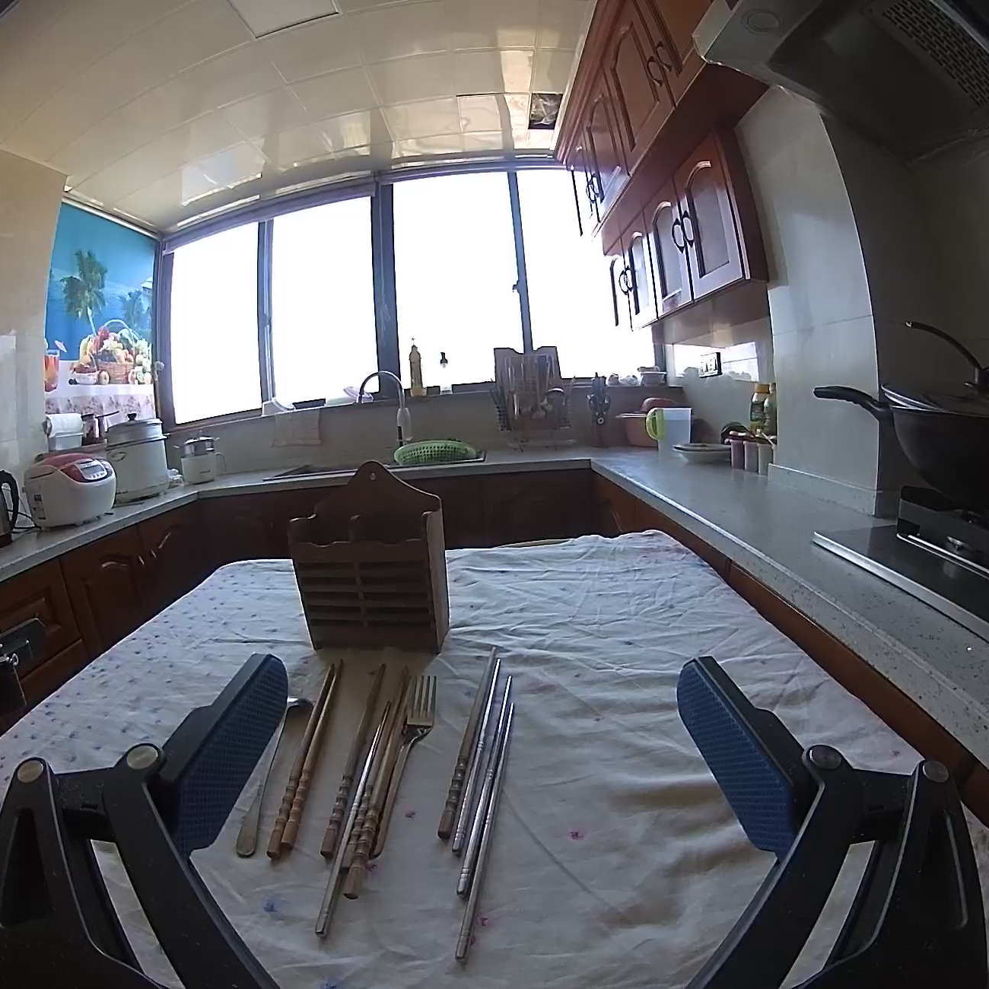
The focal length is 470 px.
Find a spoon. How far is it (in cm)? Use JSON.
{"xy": [247, 839], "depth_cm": 20.9}
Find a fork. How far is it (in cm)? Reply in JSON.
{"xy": [421, 719], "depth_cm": 34.2}
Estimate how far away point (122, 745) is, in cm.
27.5
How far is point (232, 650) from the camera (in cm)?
45.7
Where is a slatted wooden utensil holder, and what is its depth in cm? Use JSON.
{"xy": [370, 547], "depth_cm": 43.3}
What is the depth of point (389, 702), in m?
0.362
